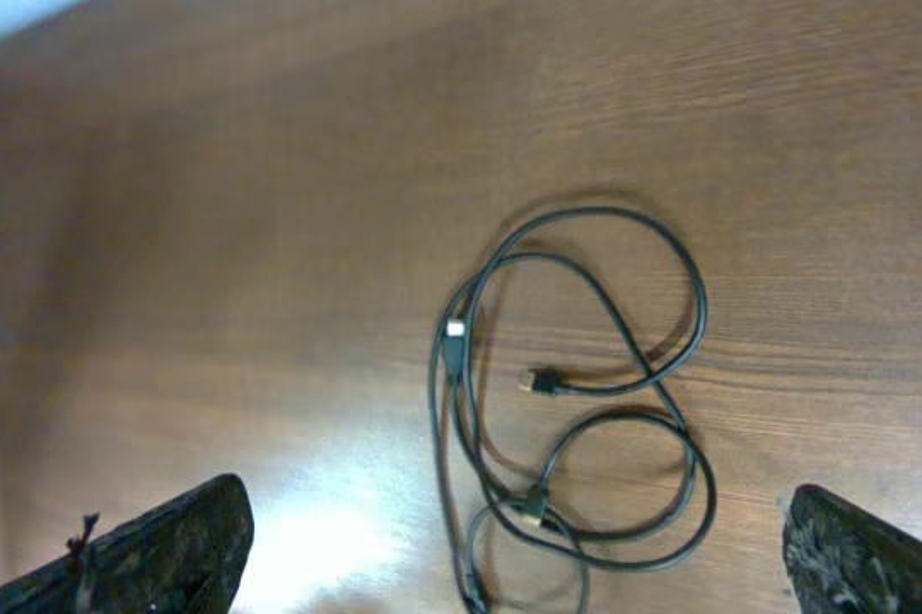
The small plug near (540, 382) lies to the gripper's right.
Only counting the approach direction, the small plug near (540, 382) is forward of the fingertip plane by twenty-seven centimetres.
